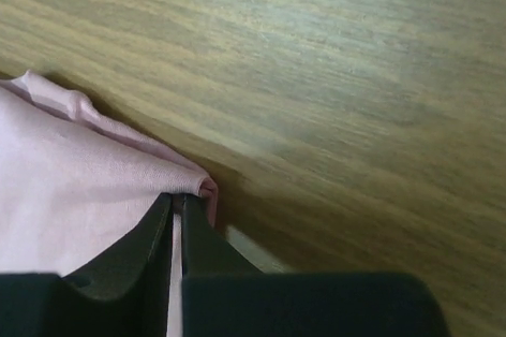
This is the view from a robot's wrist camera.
Straight-line range from the fingertips to the pink fabric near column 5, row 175: 11.3 cm.
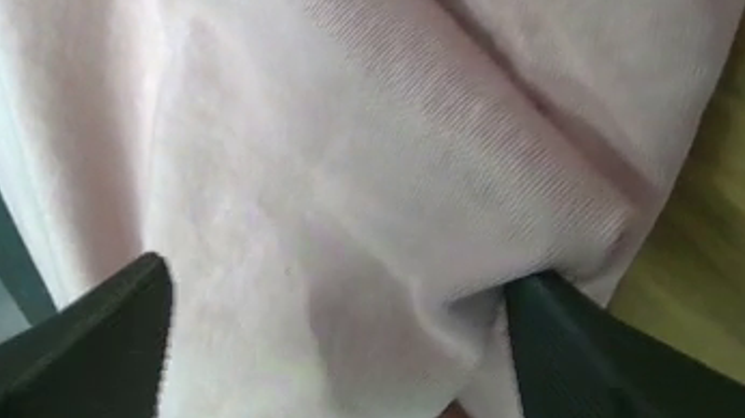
Straight-line range from the fingertips to the pink fabric near column 334, row 3: 4.7 cm.
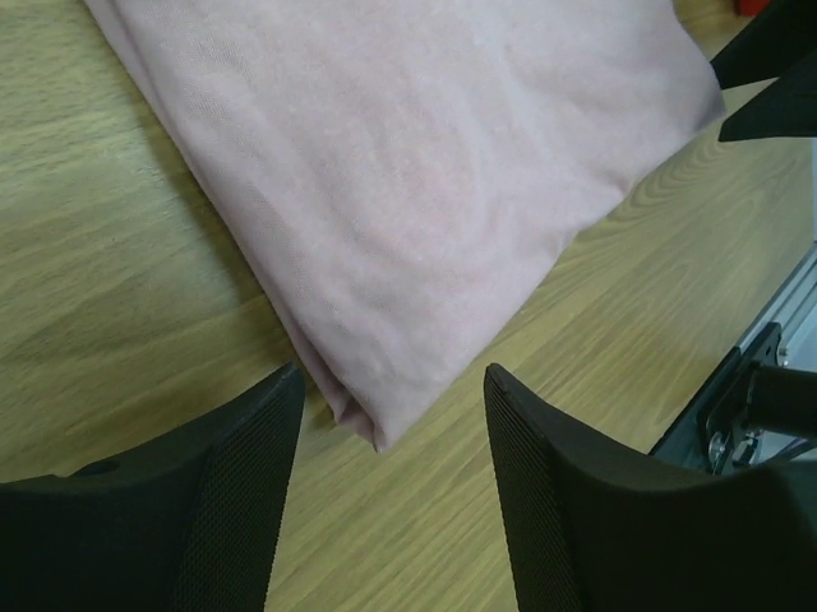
Straight-line range from the fingertips to the pink fabric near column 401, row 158: 7.7 cm.
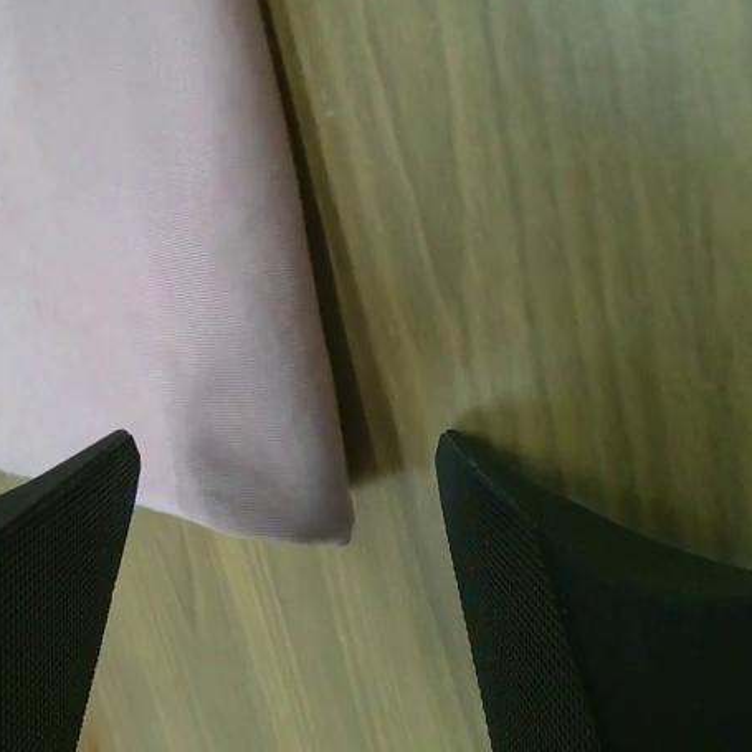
Straight-line range from the fingertips to the pink fabric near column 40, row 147: 12.1 cm.
